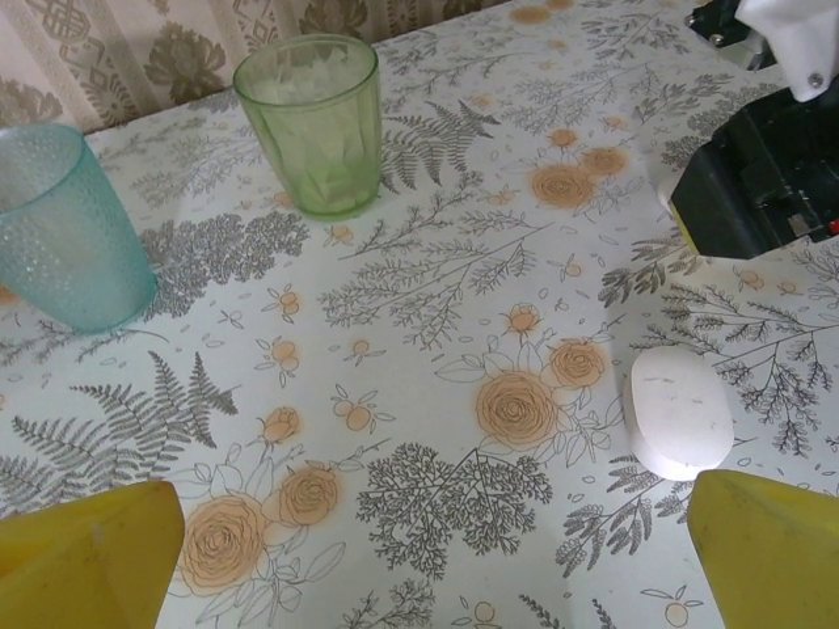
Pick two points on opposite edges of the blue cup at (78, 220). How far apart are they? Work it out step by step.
Real size ≈ 10.9 cm
Endpoints: (78, 131), (78, 330)
Size in pixels = 330 - 131 = 199 px
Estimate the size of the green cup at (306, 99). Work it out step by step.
Real size ≈ 10.9 cm
Endpoints: (303, 36), (314, 215)
Size in pixels = √((314 - 303)² + (215 - 36)²) = 179 px
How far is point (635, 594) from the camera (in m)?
0.200
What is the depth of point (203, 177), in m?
0.384
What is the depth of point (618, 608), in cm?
19.8
